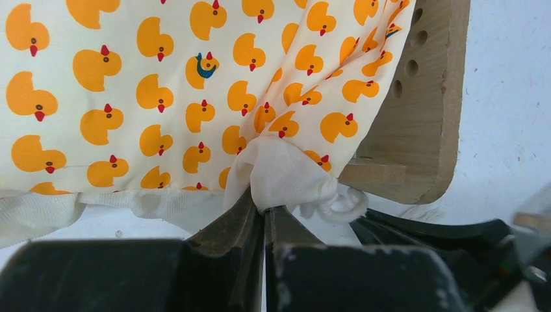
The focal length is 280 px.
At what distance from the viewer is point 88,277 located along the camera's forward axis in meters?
0.031

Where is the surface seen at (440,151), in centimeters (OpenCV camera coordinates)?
(9.2, -0.4, 15.4)

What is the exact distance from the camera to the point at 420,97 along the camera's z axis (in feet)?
0.558

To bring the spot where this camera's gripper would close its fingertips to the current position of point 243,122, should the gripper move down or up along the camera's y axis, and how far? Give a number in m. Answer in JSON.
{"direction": "up", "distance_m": 0.035}

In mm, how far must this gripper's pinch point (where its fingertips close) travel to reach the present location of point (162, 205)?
56

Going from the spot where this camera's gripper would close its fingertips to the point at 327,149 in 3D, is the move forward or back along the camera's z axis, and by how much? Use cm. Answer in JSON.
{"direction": "back", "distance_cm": 2.6}

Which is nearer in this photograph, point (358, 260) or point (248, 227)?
point (358, 260)

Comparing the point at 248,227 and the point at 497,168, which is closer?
the point at 248,227

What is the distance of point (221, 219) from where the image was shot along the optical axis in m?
0.096

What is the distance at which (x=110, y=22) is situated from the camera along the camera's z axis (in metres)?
0.101

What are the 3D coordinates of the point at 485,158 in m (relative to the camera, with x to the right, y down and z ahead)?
(0.261, -0.001, 0.344)

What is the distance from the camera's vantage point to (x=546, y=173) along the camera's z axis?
366mm

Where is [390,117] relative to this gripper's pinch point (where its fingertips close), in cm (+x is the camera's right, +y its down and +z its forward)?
(8.7, -4.7, 4.8)

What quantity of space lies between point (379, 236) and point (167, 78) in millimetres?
208

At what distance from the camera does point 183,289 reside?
0.038 metres

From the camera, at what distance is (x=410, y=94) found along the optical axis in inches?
7.05

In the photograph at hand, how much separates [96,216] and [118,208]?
2.0 cm

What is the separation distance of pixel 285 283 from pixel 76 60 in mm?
110

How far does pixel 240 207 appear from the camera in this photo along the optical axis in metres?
0.109

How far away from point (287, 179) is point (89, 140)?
7.9 cm

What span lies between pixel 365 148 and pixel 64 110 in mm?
197

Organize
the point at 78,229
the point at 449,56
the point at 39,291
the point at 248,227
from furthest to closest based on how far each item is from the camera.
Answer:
the point at 78,229 → the point at 449,56 → the point at 248,227 → the point at 39,291

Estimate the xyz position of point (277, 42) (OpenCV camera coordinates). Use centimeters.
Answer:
(0.2, -5.3, 12.7)

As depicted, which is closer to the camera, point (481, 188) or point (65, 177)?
point (65, 177)

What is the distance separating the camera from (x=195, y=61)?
12.4 cm

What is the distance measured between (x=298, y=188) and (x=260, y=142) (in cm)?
2.6

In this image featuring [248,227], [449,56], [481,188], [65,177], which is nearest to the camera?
[248,227]
